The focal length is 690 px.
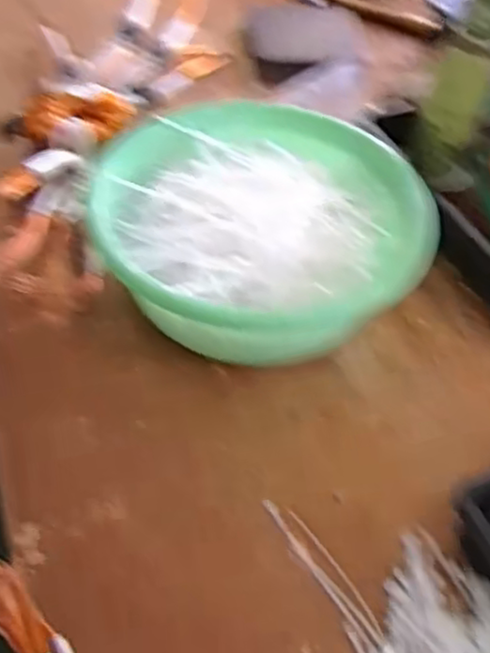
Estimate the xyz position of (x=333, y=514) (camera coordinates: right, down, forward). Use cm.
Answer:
(7.3, 15.6, 57.0)

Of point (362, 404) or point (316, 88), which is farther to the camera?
point (316, 88)

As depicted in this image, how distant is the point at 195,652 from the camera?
0.508 meters

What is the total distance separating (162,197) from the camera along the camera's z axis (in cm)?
69.1

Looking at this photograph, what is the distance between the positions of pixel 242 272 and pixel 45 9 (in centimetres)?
71.3

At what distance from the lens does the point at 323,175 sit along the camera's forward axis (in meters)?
0.721

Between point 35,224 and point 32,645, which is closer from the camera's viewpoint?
point 32,645

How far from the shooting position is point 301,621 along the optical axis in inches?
20.32

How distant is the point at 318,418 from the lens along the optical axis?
24.69 inches

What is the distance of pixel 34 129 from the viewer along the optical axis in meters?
0.761

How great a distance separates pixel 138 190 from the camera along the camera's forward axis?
687 millimetres

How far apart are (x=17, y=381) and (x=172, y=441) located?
0.504ft

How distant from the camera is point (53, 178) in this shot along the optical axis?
72.9cm

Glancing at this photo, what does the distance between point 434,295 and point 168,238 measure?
0.951 ft

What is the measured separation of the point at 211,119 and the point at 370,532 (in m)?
0.456

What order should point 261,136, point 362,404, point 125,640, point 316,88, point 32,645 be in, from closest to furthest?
point 32,645, point 125,640, point 362,404, point 261,136, point 316,88

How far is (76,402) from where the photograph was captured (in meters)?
0.620

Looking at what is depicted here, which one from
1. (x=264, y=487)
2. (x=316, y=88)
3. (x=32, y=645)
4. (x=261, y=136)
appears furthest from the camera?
(x=316, y=88)

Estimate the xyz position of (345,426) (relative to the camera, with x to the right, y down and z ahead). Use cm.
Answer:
(9.1, 9.1, 62.6)

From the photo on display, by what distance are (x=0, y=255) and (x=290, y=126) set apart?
1.083ft

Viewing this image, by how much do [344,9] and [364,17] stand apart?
0.116 ft

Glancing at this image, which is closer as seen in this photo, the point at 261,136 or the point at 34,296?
the point at 34,296

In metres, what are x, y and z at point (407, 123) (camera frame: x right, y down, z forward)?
(0.196, -0.245, 0.860)
